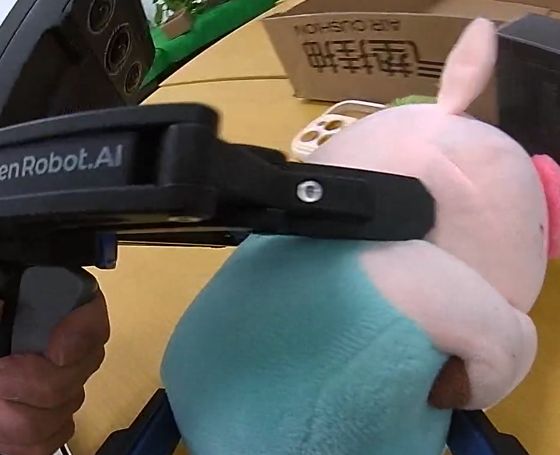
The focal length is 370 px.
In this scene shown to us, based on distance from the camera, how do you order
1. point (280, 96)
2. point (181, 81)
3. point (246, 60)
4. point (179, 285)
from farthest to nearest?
point (181, 81) > point (246, 60) > point (280, 96) > point (179, 285)

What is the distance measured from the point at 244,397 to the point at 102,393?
0.19 m

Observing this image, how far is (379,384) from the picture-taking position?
73 mm

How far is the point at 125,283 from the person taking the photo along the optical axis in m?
0.28

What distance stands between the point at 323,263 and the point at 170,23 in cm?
120.5

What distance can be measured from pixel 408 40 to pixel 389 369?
0.734 ft

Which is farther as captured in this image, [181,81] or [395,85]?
[181,81]

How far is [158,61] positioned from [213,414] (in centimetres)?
114.8

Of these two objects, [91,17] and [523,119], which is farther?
[523,119]

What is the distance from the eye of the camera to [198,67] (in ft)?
1.99

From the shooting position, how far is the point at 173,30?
103.7 centimetres

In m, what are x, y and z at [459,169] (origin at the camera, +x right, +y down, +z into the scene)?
(0.047, -0.017, 0.090)

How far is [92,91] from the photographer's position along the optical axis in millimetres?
102

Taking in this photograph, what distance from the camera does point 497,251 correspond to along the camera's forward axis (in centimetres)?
8.8

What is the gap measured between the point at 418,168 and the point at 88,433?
256 mm

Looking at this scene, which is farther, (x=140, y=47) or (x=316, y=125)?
(x=316, y=125)

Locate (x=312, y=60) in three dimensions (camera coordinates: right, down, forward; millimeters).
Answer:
(25, -146, 296)

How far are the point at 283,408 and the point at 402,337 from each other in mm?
33

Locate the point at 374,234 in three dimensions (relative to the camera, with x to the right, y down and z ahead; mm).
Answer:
(22, 1, 85)

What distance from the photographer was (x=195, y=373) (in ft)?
0.32

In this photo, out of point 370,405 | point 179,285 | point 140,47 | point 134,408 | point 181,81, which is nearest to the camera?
point 370,405

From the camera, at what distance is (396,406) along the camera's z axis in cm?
7.3

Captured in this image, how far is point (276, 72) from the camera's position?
0.43 meters
